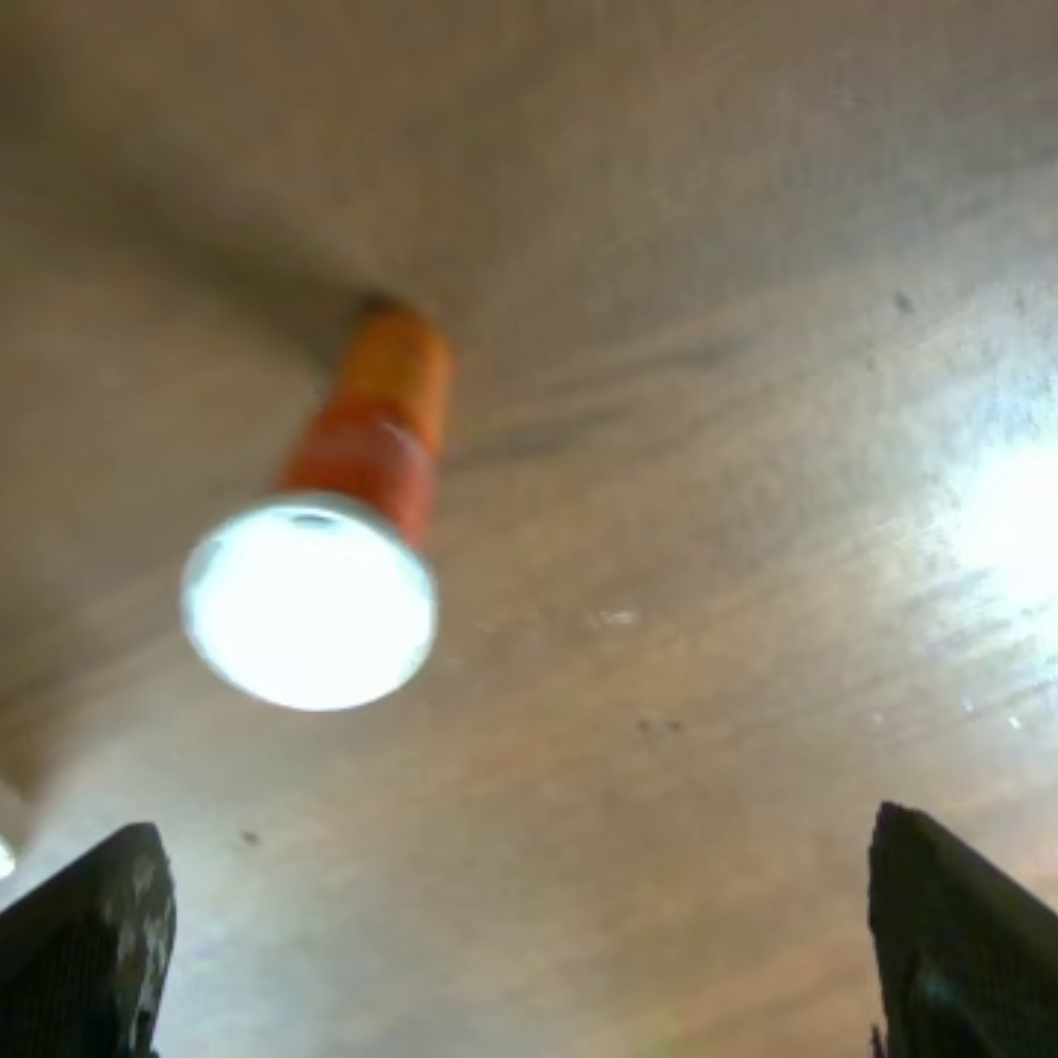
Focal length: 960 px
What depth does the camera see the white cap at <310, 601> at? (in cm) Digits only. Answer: 13.7
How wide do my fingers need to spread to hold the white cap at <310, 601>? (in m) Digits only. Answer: 0.035
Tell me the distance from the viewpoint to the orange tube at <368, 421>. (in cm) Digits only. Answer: 18.5
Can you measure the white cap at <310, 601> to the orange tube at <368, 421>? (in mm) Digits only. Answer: 57
